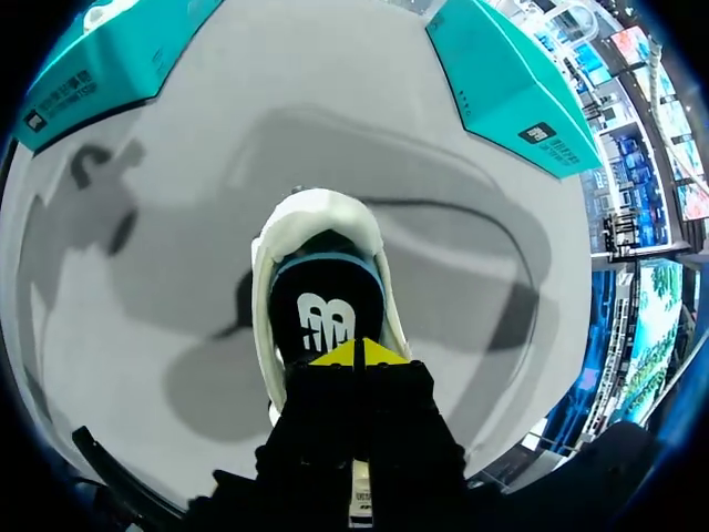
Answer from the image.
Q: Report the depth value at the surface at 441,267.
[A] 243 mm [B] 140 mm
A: A
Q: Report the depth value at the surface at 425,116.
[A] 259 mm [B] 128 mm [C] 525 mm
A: A
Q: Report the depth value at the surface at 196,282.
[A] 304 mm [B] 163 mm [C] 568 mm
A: B
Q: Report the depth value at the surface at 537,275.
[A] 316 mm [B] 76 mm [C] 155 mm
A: A
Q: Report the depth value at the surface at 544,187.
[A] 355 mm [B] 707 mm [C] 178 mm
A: A
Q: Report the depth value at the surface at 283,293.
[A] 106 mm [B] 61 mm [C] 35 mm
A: A
